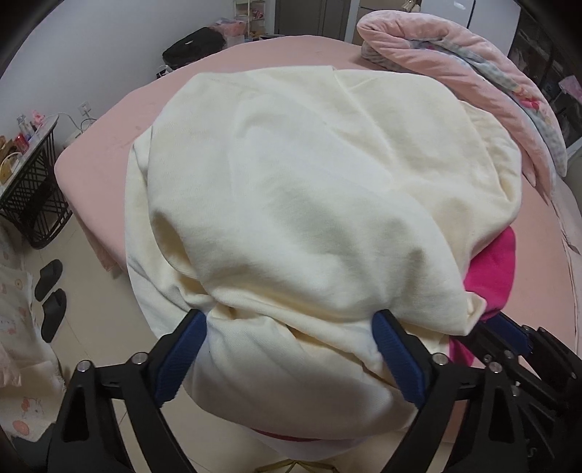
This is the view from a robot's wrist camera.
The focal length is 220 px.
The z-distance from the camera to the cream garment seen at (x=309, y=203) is 0.090m.
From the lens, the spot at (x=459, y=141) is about 0.111m away.
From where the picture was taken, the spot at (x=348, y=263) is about 0.090m away.
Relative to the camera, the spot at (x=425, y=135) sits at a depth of 0.119m.
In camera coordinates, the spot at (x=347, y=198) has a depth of 0.089m.
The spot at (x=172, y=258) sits 0.100m from the camera.
